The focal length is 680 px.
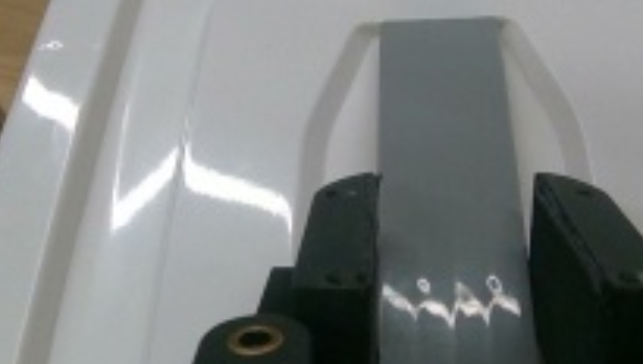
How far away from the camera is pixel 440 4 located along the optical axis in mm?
188

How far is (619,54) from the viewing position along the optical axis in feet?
0.552

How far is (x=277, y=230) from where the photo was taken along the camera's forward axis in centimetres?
15.8

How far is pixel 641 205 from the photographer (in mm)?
142

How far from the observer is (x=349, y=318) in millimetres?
74

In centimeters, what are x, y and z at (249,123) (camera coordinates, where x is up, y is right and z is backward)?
(1.5, -1.8, -17.6)

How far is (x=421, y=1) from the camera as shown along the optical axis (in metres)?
0.189

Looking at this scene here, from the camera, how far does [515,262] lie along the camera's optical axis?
105 mm

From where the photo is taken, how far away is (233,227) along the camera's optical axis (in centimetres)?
16.2

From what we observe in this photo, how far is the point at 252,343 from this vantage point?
0.071m
